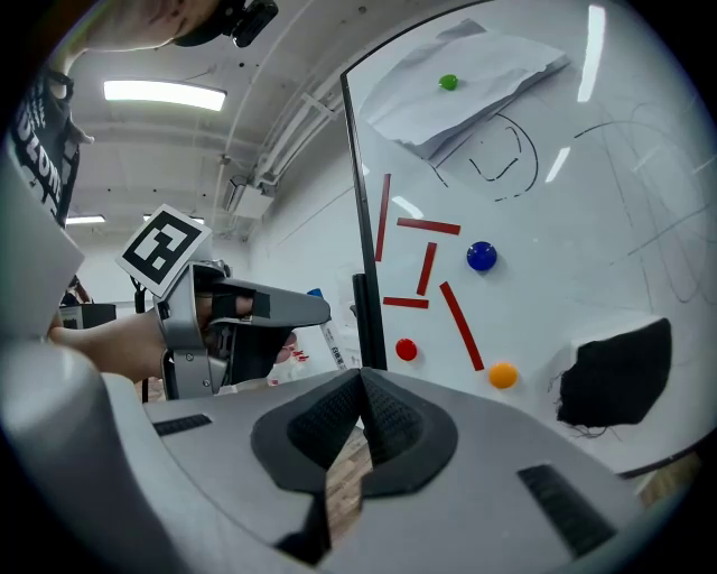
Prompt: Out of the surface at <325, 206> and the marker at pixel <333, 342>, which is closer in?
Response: the marker at pixel <333, 342>

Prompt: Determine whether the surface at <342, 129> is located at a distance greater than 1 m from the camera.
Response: yes

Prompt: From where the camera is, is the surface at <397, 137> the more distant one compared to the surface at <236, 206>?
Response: no

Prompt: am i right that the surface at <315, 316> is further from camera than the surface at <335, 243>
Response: no

